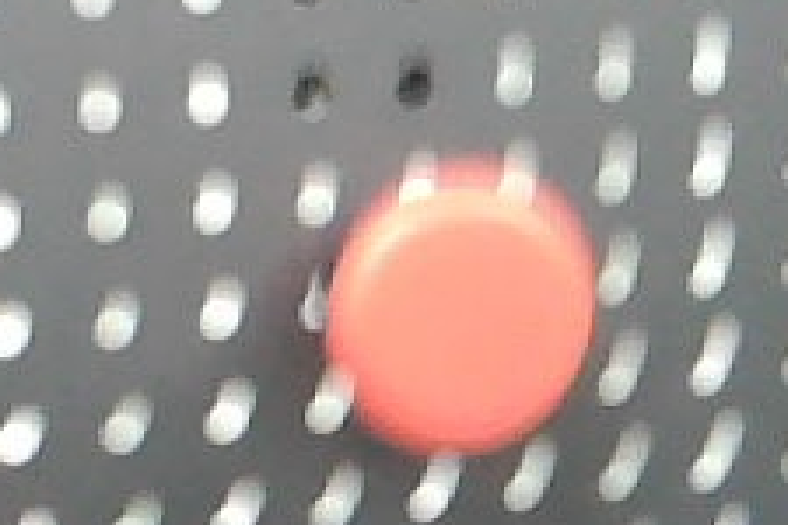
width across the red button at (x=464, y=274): 3.8 centimeters
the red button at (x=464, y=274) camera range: 24.5 centimeters
